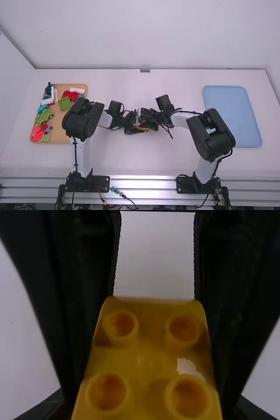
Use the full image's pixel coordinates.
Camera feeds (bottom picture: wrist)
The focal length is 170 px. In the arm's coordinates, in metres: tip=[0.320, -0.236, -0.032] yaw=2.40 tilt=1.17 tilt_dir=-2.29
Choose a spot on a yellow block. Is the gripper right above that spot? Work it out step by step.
Yellow block: pixel (148, 356)
Spot straight below the gripper: (144, 378)
Error right in the picture ≈ 0.004 m
Error up in the picture ≈ -0.009 m, ignoring height (the point only appears above the landing spot because of the viewpoint)
Picture right, in the arm's axes = (cos(yaw), sin(yaw)) = (cos(2.40), sin(2.40)) = (-0.737, 0.675)
Picture up, in the arm's axes = (-sin(yaw), cos(yaw)) = (-0.675, -0.737)
Move = error right × picture right + error up × picture up = 0.004 × (-0.737, 0.675) + (-0.009) × (-0.675, -0.737) = (0.003, 0.009) m
New position = tip + move = (0.320, -0.236) + (0.003, 0.009) = (0.323, -0.227) m
Distance to move = √(0.003² + 0.009²) = 0.009 m
Lined up (within 0.02 m)? 0.009 < 0.02, so yes
